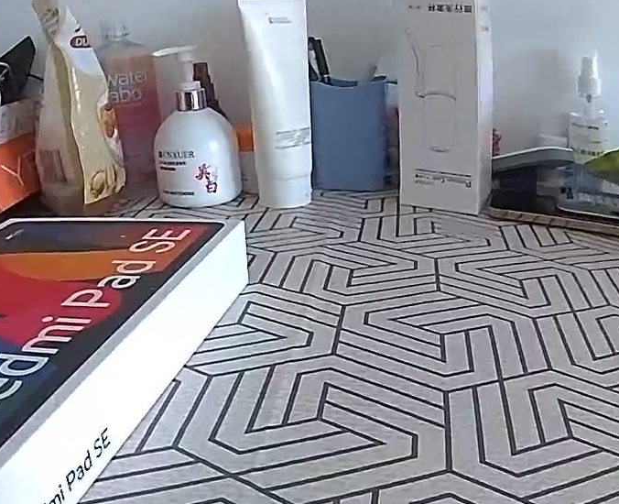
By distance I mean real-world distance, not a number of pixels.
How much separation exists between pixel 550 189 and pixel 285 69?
0.869 ft

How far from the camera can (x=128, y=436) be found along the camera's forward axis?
11.02 inches

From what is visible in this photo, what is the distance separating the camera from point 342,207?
610 mm

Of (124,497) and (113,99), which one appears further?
(113,99)

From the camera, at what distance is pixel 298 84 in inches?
23.36

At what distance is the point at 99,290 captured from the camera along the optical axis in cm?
33.3

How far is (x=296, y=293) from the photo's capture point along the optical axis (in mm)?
429

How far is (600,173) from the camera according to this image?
625mm

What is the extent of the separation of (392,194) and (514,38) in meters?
0.212

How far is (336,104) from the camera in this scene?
2.062 ft

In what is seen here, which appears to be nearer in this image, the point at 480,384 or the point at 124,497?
the point at 124,497

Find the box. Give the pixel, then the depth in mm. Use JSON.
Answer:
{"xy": [14, 351], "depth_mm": 272}

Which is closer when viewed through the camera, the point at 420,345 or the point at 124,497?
the point at 124,497

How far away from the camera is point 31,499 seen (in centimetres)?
20.8

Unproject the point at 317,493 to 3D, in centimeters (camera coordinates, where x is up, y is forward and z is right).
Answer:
(-9.1, 24.8, 0.5)

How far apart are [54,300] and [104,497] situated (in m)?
0.119

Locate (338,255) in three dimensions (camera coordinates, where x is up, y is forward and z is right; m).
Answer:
(-0.002, 0.493, 0.021)

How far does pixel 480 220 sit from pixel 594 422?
30.2cm
